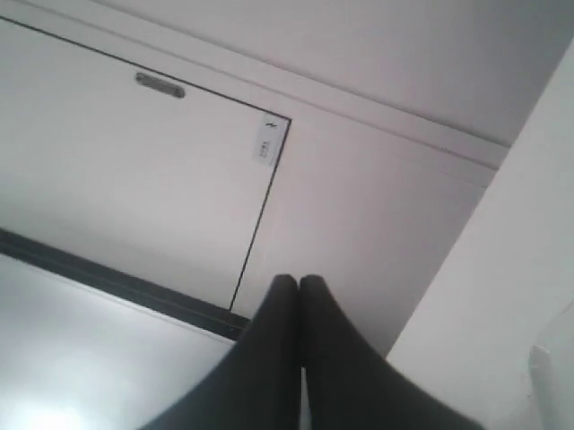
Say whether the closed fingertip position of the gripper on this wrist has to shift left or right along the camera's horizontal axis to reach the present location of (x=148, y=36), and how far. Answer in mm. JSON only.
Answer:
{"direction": "left", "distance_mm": 357}

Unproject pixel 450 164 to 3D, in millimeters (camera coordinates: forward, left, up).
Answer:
(1183, -438, 81)

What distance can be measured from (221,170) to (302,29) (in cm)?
46.6

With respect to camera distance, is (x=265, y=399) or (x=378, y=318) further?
(x=378, y=318)

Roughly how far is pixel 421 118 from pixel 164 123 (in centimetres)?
70.5

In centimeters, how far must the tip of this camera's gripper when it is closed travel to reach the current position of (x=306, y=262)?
127.8

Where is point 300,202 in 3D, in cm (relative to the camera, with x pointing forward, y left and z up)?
(129.9, -4.4, -2.4)

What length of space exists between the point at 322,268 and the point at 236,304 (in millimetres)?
352

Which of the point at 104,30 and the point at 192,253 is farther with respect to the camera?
the point at 192,253

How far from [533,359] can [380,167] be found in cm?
77.3

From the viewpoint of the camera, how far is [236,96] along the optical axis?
46.91 inches

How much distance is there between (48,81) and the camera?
126.2cm

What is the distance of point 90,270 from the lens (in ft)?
5.082

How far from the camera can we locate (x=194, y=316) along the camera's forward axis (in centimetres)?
154.2

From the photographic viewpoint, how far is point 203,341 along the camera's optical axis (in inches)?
60.63

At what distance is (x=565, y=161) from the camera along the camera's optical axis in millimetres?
575

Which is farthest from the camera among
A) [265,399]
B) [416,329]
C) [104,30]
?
[104,30]

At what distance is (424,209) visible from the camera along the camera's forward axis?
1.249 metres

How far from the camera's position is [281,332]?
9.6cm

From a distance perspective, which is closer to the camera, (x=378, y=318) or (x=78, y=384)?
(x=378, y=318)

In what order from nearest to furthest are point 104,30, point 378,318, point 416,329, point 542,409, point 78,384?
point 542,409, point 416,329, point 104,30, point 378,318, point 78,384

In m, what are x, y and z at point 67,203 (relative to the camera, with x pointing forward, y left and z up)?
(1.448, 0.709, -0.030)

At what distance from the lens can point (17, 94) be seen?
129.5 centimetres

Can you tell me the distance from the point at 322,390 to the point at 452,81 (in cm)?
113.7

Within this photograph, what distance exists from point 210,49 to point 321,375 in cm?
116.7

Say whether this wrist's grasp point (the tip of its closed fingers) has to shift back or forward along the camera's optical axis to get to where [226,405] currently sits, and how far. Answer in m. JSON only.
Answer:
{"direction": "back", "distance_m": 0.059}

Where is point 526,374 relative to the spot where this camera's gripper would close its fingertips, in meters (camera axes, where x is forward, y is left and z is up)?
(0.362, -0.261, -0.163)
